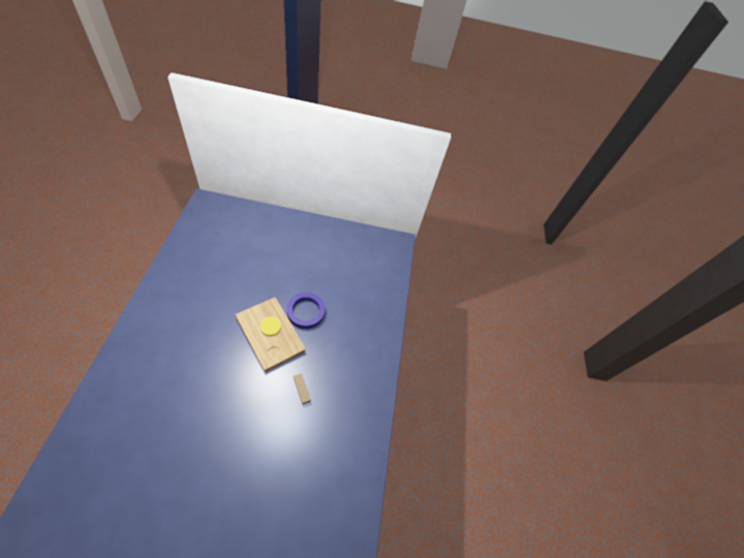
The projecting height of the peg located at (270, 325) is 11mm.
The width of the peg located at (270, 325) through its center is 52mm.
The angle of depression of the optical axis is 55°.
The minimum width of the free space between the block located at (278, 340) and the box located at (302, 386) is 48mm.
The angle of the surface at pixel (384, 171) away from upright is 0°.
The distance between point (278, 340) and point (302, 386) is 142mm.
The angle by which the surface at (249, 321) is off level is 0°.
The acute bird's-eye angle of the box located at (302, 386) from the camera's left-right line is 66°.
